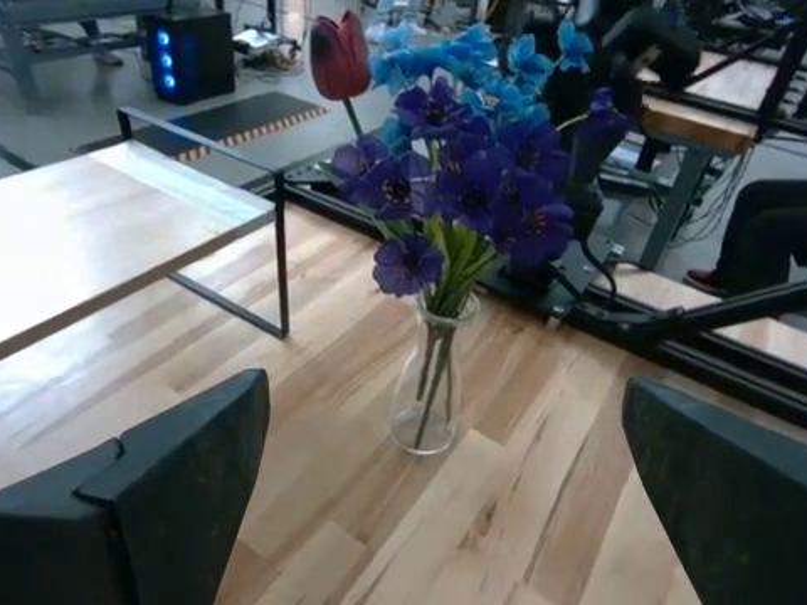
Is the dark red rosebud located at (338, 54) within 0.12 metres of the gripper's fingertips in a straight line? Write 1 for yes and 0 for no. 0
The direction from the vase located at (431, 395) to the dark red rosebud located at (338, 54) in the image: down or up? Up
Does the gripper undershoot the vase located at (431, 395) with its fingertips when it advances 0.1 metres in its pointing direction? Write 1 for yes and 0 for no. 1
